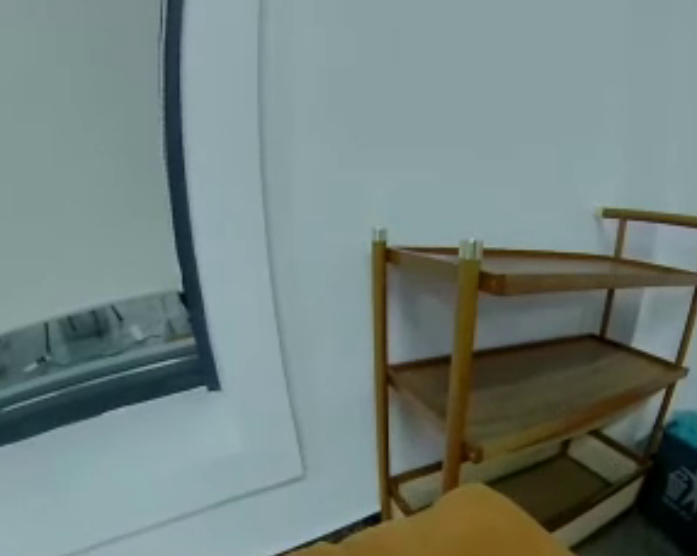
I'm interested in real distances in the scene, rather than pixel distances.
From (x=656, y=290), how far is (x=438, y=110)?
75.7cm

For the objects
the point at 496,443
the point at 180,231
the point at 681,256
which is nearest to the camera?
the point at 496,443

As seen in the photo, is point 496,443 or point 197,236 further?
point 197,236

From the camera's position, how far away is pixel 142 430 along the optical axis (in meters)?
0.696

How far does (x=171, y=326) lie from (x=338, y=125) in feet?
1.656

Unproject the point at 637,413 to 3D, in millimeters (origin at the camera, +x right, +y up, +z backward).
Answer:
(784, -321, -753)

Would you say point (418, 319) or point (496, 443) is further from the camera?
point (418, 319)

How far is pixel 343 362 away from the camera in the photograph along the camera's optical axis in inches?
25.16

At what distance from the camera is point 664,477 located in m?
0.612

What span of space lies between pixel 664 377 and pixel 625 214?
0.427m

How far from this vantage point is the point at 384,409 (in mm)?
647

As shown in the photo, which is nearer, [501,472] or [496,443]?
[496,443]

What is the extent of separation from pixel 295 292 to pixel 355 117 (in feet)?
0.932

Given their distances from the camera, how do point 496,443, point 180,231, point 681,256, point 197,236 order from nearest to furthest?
1. point 496,443
2. point 197,236
3. point 180,231
4. point 681,256

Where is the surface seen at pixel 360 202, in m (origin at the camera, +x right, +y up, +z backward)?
(0.018, 0.120, -0.616)

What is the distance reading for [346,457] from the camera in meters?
0.662

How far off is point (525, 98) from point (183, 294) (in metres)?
0.758

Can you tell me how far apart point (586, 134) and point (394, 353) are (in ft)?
2.274

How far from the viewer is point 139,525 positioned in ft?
1.703

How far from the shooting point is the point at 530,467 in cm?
87.6

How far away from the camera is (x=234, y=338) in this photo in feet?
1.820

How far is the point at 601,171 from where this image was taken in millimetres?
828

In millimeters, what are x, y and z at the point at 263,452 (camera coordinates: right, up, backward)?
(-158, -289, -590)
